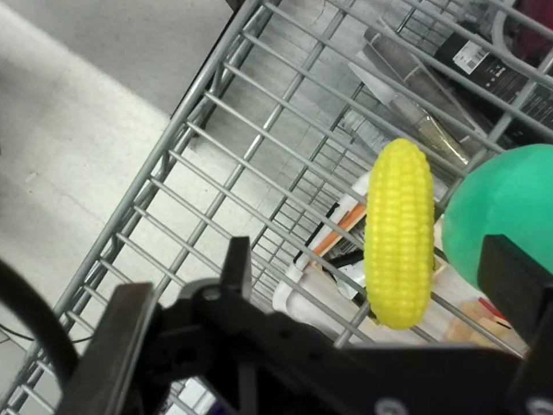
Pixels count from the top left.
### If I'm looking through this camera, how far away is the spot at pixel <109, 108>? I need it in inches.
The depth is 41.5 in.

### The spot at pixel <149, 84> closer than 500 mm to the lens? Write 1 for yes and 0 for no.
0

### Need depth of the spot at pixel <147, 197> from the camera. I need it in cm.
27.4 cm from the camera.

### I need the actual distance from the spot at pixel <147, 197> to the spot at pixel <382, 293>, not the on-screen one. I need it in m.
roughly 0.160 m

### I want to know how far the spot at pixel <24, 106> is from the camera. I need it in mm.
Estimated at 1108 mm.

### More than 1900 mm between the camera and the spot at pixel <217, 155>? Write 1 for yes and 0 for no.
0

